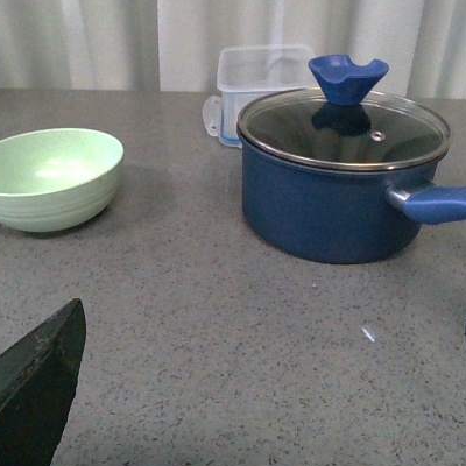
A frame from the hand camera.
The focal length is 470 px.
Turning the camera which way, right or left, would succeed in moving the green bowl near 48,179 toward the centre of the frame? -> left
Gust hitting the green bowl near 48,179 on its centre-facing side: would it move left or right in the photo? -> left
